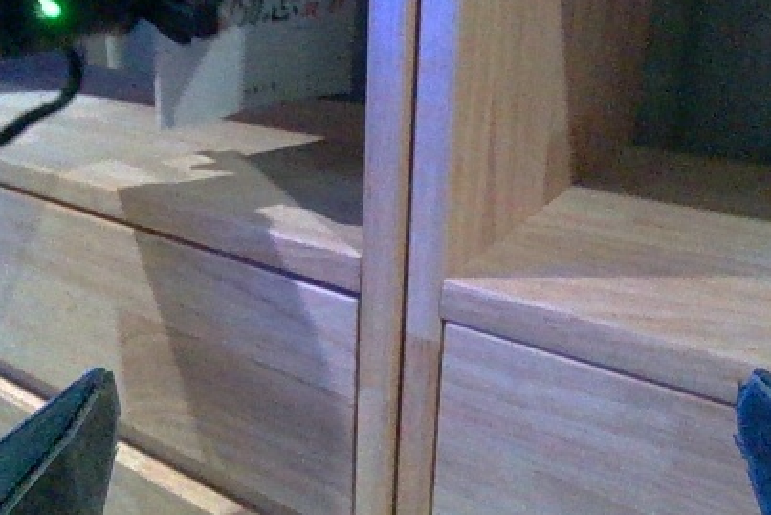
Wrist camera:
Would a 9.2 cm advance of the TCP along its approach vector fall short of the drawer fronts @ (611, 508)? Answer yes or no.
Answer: yes
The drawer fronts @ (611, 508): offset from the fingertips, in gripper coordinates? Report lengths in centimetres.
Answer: right by 9.9 cm / down by 19.7 cm / forward by 14.5 cm
